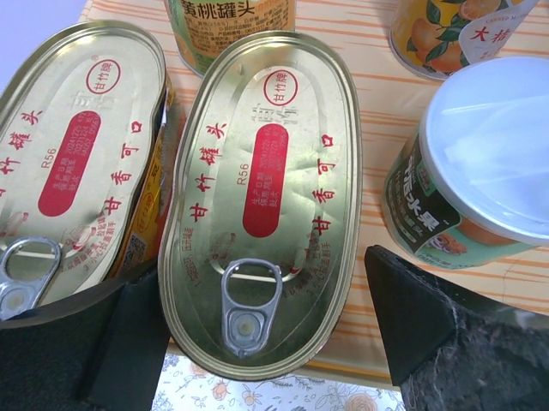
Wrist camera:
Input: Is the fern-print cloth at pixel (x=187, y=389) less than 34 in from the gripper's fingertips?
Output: yep
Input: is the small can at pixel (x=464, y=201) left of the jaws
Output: nope
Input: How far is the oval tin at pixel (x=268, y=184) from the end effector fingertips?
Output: 45 mm in a straight line.
